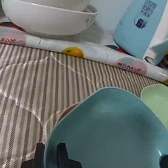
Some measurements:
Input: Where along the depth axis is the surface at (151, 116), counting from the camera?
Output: Roughly 16.4 cm
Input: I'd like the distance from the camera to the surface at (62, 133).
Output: Roughly 11.9 cm
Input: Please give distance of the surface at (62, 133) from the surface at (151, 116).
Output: Roughly 10.4 cm
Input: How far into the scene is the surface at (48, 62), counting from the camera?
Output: Roughly 25.1 cm
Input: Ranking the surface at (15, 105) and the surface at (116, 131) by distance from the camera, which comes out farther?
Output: The surface at (15, 105)
